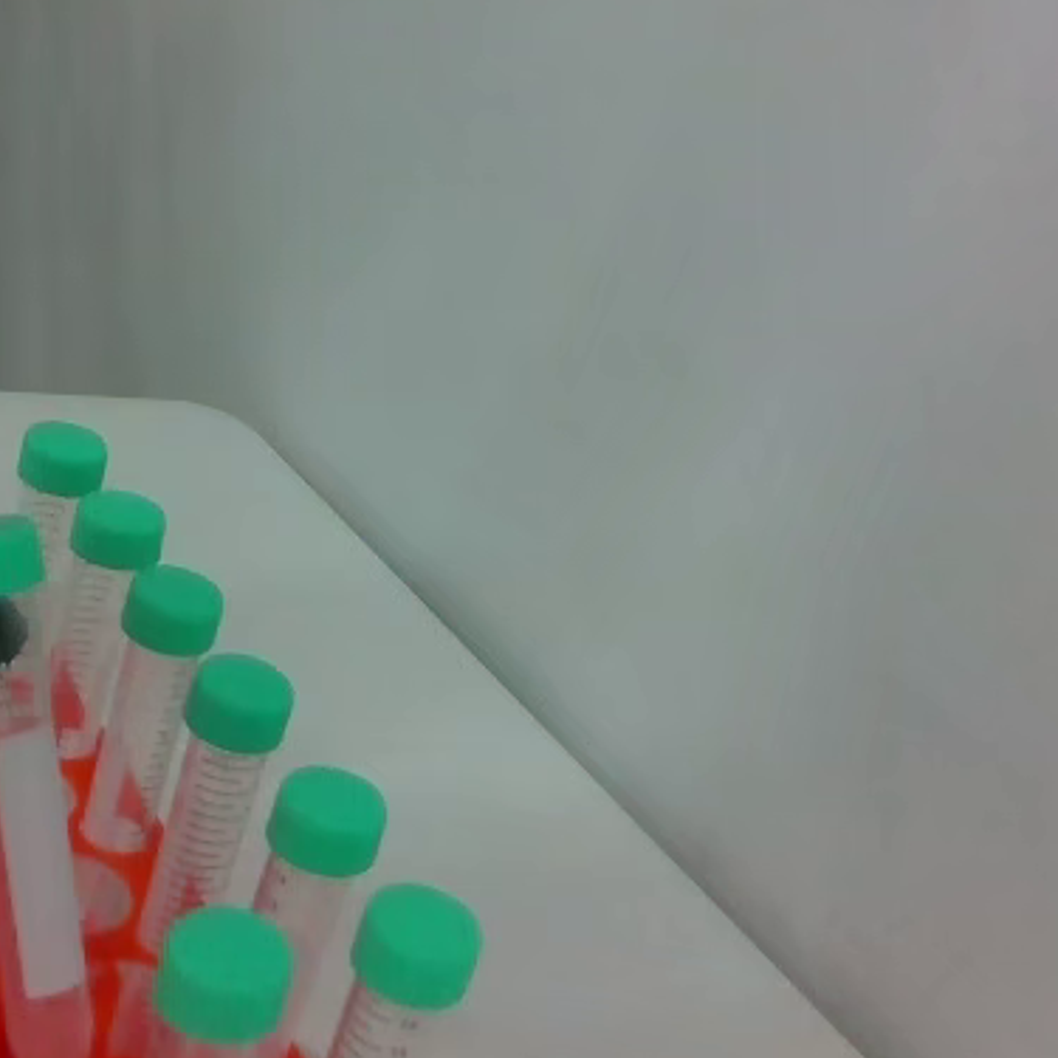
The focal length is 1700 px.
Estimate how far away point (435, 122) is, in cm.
64.2
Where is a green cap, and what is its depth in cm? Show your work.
Pixel: (227, 966)
Opposite edges: (207, 1038), (242, 910)
Size in pixels = sqrt((242 - 207)^2 + (1038 - 910)^2) = 133 px
Real size ≈ 2.0 cm
Distance = focal length * real size / size in pixels = 1700 * 2.0 / 133 = 25.6 cm
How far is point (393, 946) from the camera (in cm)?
27.3
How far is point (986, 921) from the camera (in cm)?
44.8
